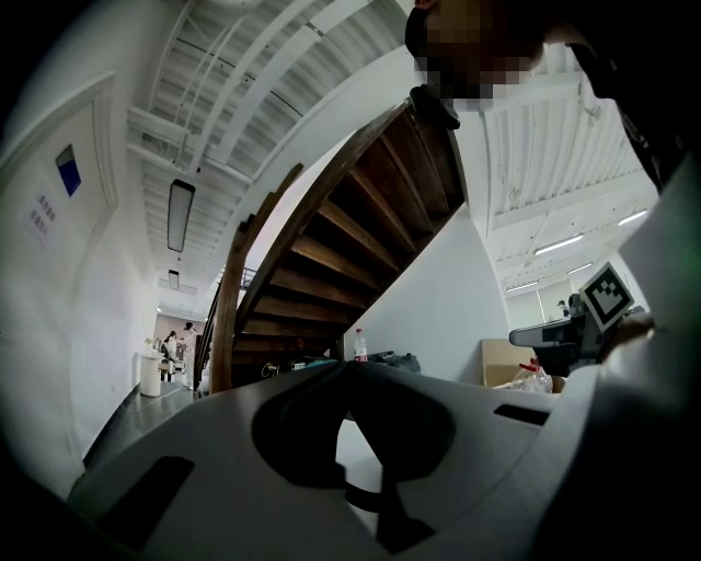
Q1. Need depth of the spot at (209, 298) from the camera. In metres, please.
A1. 3.79 m

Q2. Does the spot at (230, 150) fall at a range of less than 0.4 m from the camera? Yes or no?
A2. No

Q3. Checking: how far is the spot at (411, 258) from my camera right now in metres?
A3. 1.67 m

